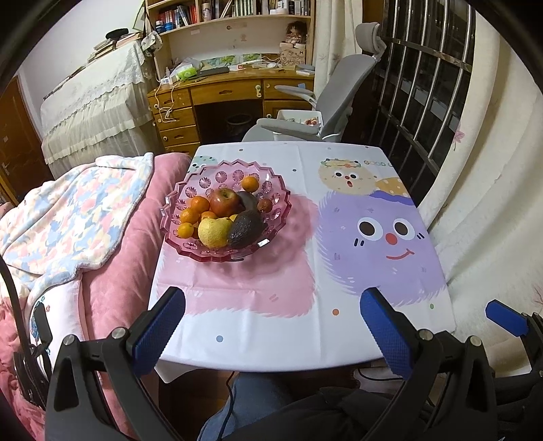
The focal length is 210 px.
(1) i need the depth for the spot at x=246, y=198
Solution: ~47.1 cm
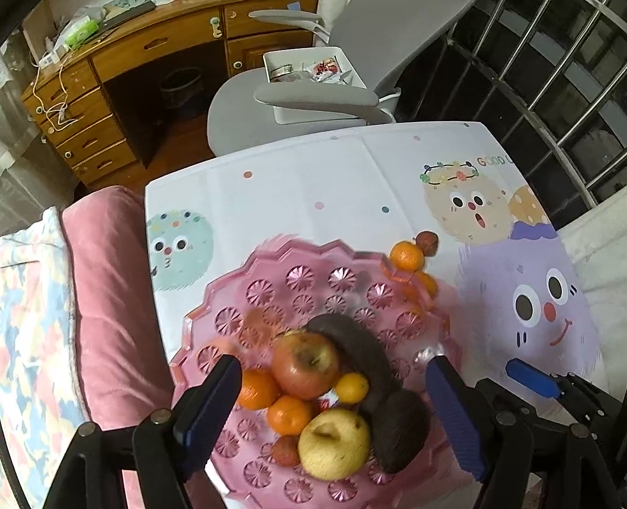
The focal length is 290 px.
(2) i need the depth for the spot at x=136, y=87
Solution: ~101.6 cm
